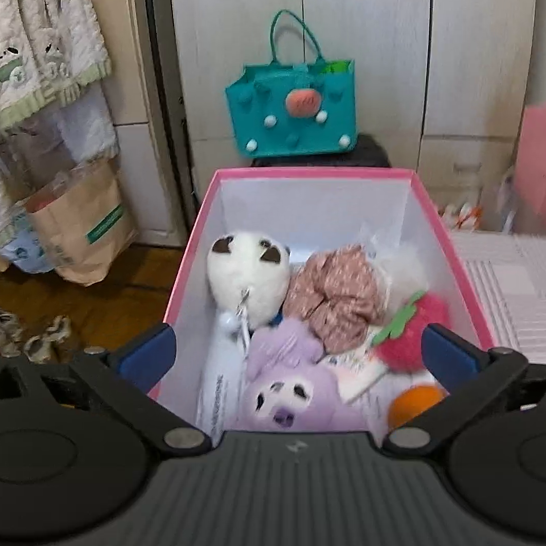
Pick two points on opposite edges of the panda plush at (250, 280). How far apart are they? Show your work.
Real size ≈ 7.1 cm
Endpoints: (207, 272), (287, 288)
Apparent size = √((287 − 207)² + (288 − 272)²) = 82 px
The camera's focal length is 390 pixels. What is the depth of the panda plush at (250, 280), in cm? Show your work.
Distance from the camera = focal length × real size / apparent size = 390 × 7.1 / 82 = 33.8 cm
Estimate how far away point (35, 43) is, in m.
0.73
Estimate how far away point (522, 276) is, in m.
0.40
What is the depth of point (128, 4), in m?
0.94
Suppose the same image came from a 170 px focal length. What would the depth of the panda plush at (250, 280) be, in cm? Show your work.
Distance from the camera = focal length × real size / apparent size = 170 × 7.1 / 82 = 14.7 cm
